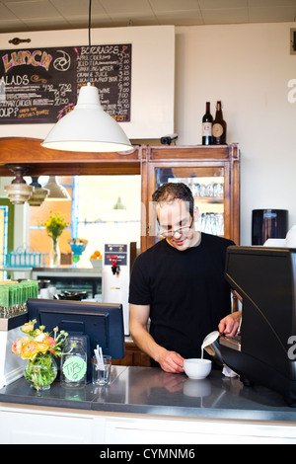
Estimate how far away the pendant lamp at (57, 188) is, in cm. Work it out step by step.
Edge pixels: (46, 198), (70, 198)
Real span ≈ 23.8 cm
Span in pixels = 70 - 46 = 24 px
Focal length ≈ 530 px
Depth = focal length · real span / span in pixels = 530 · 23.8 / 24 = 525.6 cm
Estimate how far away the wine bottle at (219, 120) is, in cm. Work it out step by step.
Edge pixels: (219, 100), (219, 145)
Real span ≈ 31.5 cm
Span in pixels = 145 - 100 = 45 px
Depth = focal length · real span / span in pixels = 530 · 31.5 / 45 = 371.0 cm
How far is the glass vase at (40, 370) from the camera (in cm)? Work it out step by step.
Edge pixels: (41, 355), (40, 390)
Real span ≈ 13.8 cm
Span in pixels = √((41 - 40)² + (390 - 355)²) = 35 px
Depth = focal length · real span / span in pixels = 530 · 13.8 / 35 = 209.0 cm
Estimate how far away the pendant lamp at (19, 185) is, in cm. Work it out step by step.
Edge pixels: (9, 165), (23, 204)
Real span ≈ 32.9 cm
Span in pixels = √((23 - 9)² + (204 - 165)²) = 41 px
Depth = focal length · real span / span in pixels = 530 · 32.9 / 41 = 425.3 cm
